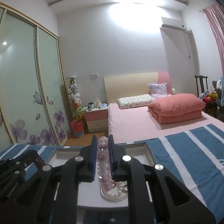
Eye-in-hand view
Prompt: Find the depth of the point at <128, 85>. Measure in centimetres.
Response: 211.5

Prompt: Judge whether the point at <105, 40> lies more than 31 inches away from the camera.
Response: yes

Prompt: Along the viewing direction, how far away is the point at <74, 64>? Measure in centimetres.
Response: 203.0

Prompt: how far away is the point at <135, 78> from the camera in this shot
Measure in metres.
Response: 2.084

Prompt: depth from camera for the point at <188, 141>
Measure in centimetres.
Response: 31.6

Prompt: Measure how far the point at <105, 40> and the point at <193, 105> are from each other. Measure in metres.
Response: 2.037

